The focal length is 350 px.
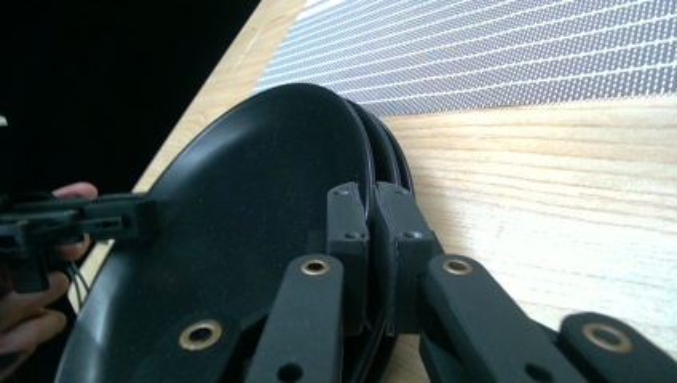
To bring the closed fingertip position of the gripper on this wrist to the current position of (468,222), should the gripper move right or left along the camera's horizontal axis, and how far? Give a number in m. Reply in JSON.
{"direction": "right", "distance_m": 0.045}

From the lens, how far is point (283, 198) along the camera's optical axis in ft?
0.600

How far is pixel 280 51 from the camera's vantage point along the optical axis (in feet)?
1.240

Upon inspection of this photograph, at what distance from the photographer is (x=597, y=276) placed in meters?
0.108

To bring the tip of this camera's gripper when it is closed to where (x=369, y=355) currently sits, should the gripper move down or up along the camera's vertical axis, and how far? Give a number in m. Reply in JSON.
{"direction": "down", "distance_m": 0.033}

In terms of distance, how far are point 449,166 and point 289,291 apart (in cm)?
12.2

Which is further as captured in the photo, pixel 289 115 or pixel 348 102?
pixel 289 115

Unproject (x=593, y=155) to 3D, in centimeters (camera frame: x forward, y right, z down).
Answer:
(12.6, 9.4, -1.3)

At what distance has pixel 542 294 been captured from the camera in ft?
0.376

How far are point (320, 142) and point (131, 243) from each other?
0.150 m

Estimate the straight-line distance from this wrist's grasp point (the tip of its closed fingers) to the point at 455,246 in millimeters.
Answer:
52

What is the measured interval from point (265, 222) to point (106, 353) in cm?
12.0

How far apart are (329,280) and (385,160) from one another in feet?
0.220

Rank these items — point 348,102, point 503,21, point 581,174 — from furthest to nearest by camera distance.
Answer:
point 503,21
point 348,102
point 581,174

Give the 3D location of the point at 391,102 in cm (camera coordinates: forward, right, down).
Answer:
(21.4, 3.3, -5.4)

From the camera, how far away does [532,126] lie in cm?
14.7

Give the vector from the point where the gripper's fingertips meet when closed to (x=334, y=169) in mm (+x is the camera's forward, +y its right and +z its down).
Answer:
(48, -10, -16)

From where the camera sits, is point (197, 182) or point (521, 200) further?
point (197, 182)

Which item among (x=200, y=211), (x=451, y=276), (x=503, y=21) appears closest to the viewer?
(x=451, y=276)

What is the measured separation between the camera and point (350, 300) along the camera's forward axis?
78 millimetres

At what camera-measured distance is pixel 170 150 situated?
17.59 inches

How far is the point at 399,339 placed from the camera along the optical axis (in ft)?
0.398

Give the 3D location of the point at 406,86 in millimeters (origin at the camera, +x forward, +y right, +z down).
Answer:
(212, 42, -64)

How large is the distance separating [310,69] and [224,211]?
162 millimetres

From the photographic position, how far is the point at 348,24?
0.306m

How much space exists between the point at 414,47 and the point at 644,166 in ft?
0.500

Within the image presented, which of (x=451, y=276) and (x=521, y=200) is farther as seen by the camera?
(x=521, y=200)
